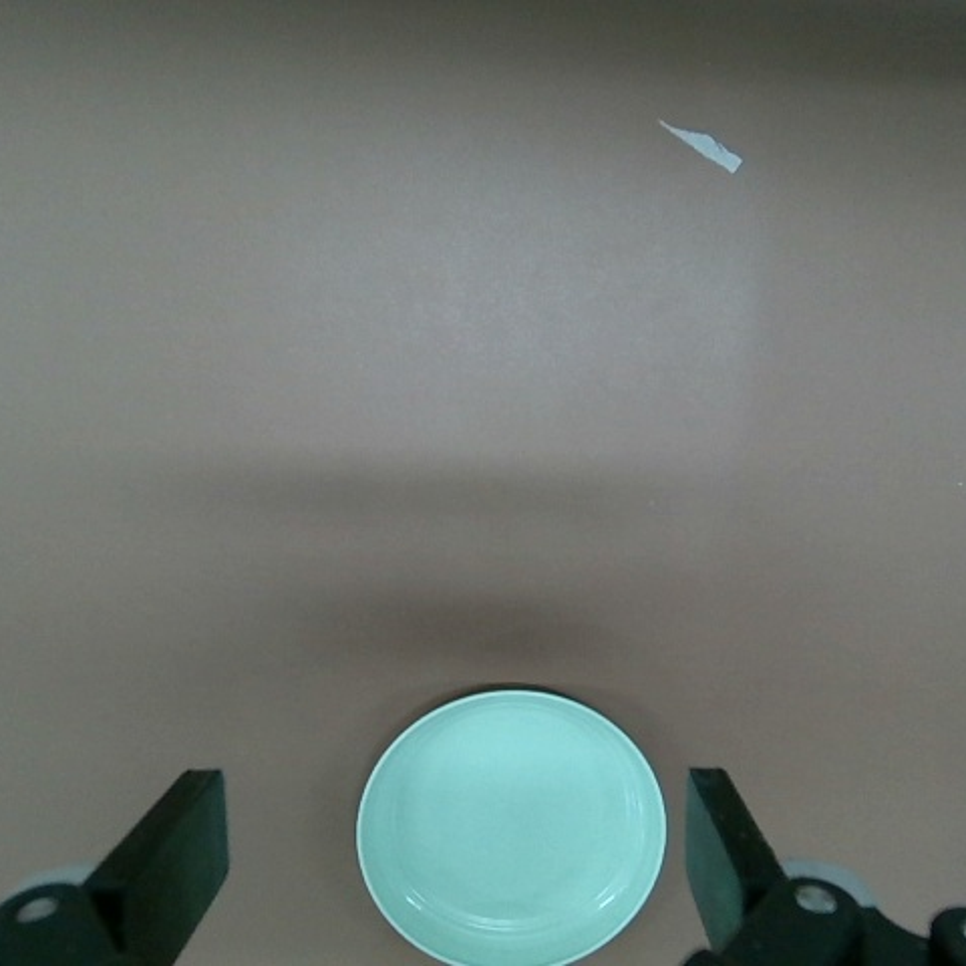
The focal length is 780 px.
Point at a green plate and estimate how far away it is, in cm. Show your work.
Location: (512, 816)
Edge pixels: (357, 828), (665, 828)
Size in pixels = 665 - 357 = 308 px
Actual size ~ 19.8 cm
Distance from the camera = focal length * actual size / size in pixels = 780 * 19.8 / 308 = 50.1 cm
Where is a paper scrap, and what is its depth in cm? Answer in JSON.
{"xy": [695, 139], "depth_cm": 46.4}
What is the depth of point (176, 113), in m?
0.453
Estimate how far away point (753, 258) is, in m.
0.475
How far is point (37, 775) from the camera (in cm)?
50.9
